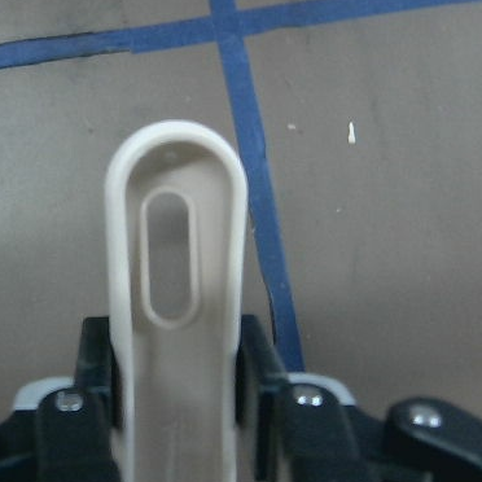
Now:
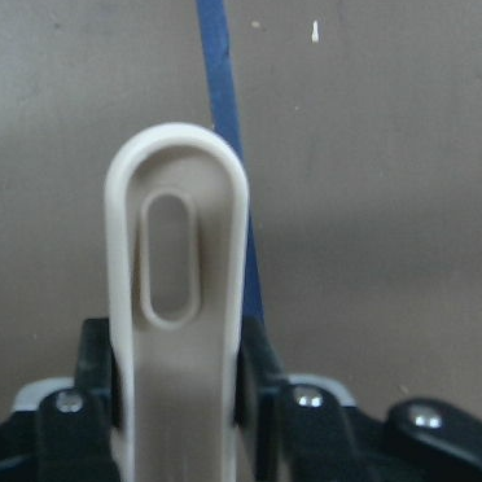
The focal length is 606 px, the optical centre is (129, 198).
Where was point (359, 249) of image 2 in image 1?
[412, 357]
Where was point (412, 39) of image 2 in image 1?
[449, 139]
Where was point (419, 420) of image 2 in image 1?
on the gripper
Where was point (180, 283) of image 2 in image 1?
hidden
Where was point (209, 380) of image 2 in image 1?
moved
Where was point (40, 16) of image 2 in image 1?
[74, 121]
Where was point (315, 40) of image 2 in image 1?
[352, 142]
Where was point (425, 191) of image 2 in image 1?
[476, 293]
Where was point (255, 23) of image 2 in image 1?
[291, 126]
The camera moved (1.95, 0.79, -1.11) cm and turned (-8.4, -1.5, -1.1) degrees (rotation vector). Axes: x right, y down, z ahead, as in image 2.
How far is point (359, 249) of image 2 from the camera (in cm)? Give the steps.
Match in image 1: (412, 357)
Lens distortion: small
Without the rotation = (412, 357) rotated by (8.4, 1.5, 1.1) degrees = (421, 272)
Shift in x = 421 - 359 = 62 px
Pixels from centre = 421 - 129 = 292 px
Depth = (focal length * move right - pixels from centre * move ahead) / shift = (606 * 1.95 - 292 * (-1.11)) / 62 = (1181.7 - (-324.12)) / 62 = 1505.82 / 62 = 24.3 cm
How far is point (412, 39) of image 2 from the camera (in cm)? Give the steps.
Match in image 1: (449, 139)
Lens distortion: small
Without the rotation = (449, 139) rotated by (8.4, 1.5, 1.1) degrees = (480, 52)
Shift in x = 480 - 412 = 68 px
Pixels from centre = 480 - 129 = 351 px
Depth = (focal length * move right - pixels from centre * move ahead) / shift = (606 * 1.95 - 351 * (-1.11)) / 68 = (1181.7 - (-389.61)) / 68 = 1571.31 / 68 = 23.1 cm
